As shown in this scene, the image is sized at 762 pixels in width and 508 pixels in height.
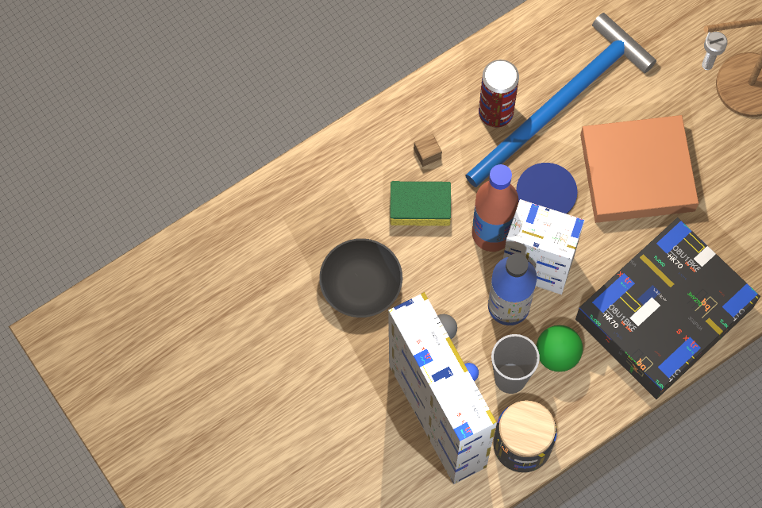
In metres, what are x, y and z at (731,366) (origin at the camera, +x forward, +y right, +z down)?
(3.473, 0.682, 0.219)

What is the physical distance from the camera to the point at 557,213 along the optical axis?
2.469m

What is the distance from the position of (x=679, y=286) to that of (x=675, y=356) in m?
0.104

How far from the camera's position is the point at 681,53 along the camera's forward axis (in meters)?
2.724

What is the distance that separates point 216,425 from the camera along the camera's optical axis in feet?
8.333

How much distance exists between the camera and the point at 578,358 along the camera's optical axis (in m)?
2.520

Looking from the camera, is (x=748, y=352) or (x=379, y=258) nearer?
(x=379, y=258)

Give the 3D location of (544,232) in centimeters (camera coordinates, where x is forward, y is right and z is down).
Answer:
(246.0, 22.6, -2.9)

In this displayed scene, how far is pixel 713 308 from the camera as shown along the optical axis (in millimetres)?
2528

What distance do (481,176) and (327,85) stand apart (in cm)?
109.7

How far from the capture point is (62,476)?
11.197ft

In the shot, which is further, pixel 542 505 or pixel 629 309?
pixel 542 505

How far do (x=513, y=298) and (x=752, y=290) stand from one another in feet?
1.156

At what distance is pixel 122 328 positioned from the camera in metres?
2.588

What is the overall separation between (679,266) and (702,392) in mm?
962

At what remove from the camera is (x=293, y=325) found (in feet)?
8.488
